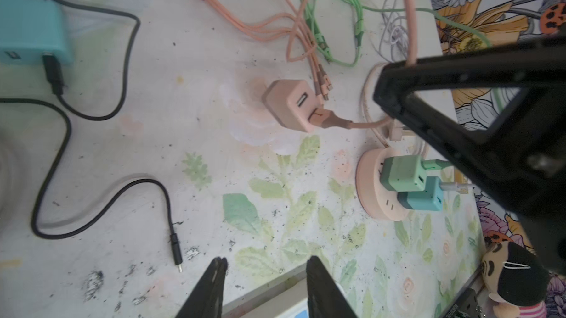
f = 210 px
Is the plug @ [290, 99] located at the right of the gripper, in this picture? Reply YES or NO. YES
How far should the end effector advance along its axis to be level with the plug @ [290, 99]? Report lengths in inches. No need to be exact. About 4 in, forward only.
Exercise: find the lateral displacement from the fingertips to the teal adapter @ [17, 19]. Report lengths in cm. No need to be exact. It's 16 cm left.
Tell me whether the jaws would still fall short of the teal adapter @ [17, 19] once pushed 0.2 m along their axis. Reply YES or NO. NO
